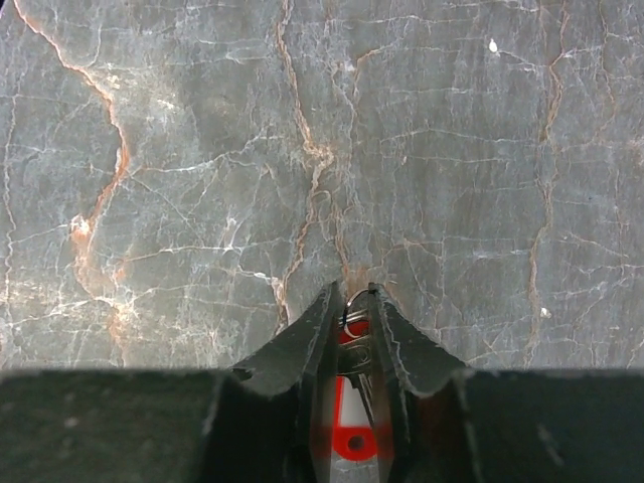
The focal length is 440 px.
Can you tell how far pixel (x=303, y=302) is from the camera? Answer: 6.1 in
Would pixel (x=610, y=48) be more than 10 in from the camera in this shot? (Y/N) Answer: N
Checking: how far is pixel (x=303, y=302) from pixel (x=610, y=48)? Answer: 6.4 in
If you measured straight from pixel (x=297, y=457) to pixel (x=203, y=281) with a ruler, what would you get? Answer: 3.9 in
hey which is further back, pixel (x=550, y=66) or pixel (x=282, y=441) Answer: Pixel (x=550, y=66)
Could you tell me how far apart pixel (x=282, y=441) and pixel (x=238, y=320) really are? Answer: 4.0 in
